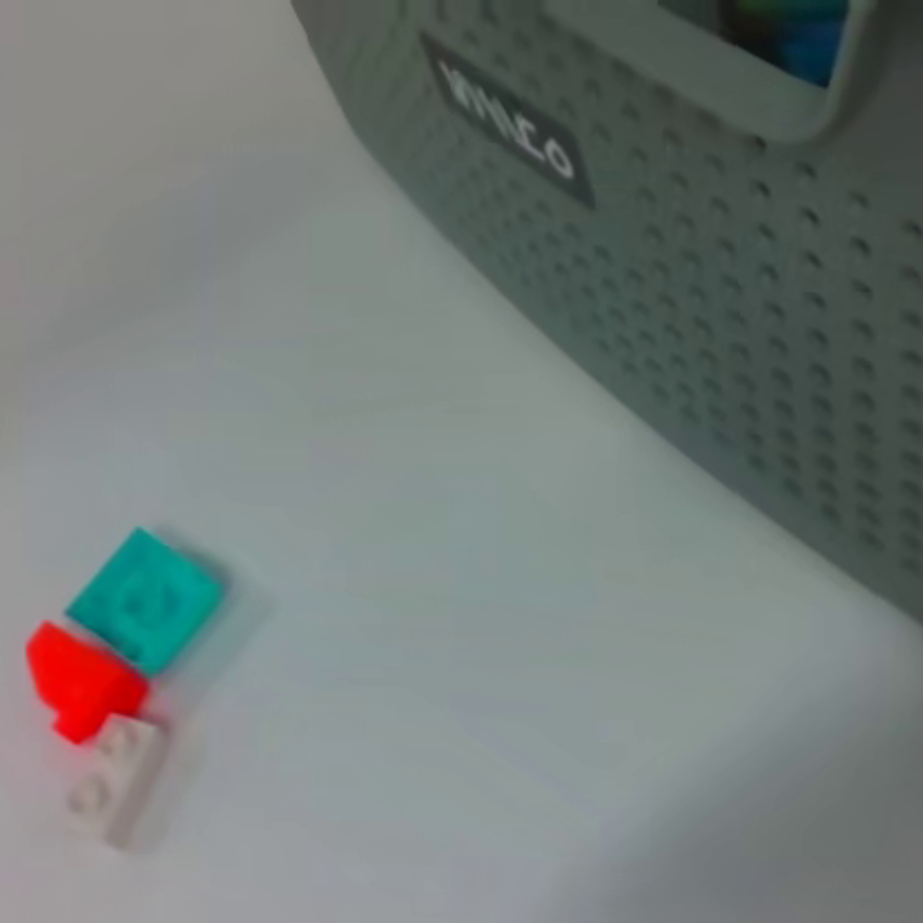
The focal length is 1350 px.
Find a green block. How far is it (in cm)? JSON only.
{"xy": [150, 600], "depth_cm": 37.1}
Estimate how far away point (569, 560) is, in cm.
35.0
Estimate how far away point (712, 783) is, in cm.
31.2
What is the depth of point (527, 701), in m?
0.335
